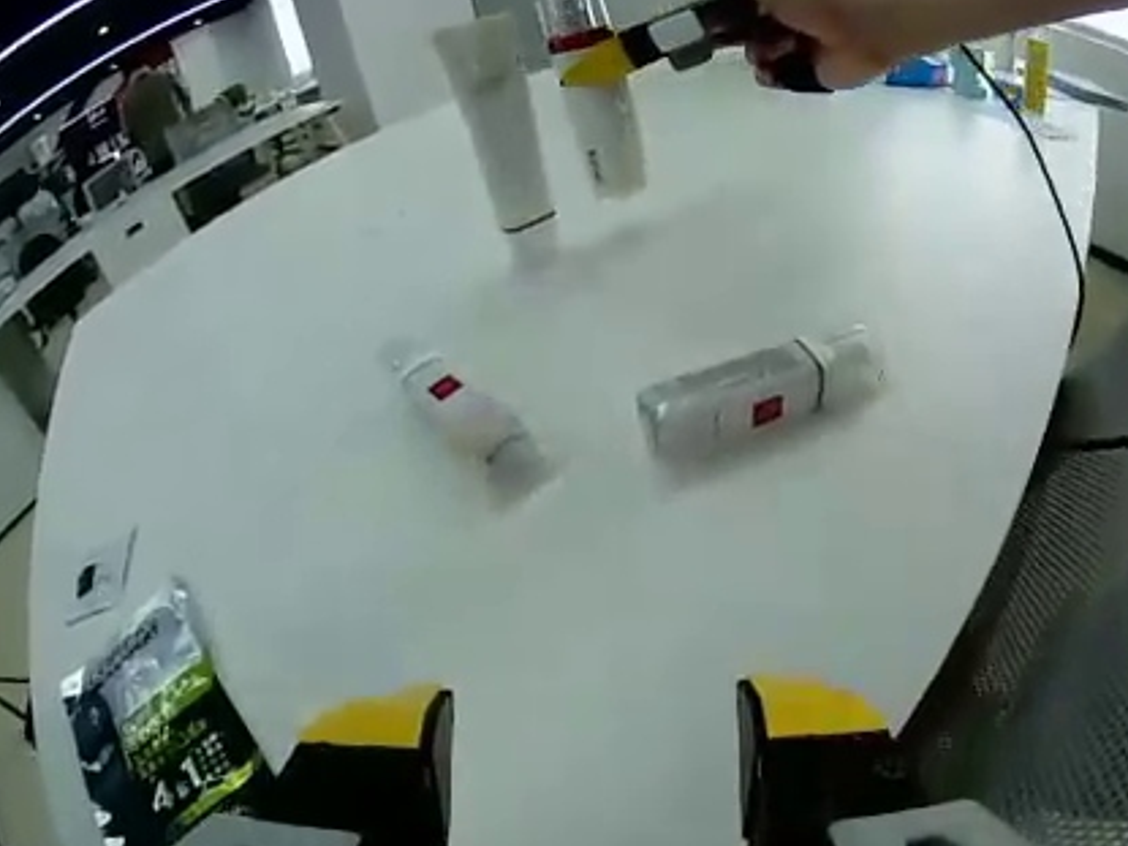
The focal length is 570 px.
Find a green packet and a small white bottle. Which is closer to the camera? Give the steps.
Green packet: at (169, 757), depth ≈ 17.5 cm
Small white bottle: at (767, 390), depth ≈ 24.3 cm
Comparison: 17.5 < 24.3
Closer: green packet
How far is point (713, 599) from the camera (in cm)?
20.3
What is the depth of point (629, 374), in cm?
30.3
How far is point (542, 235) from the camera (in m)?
0.40
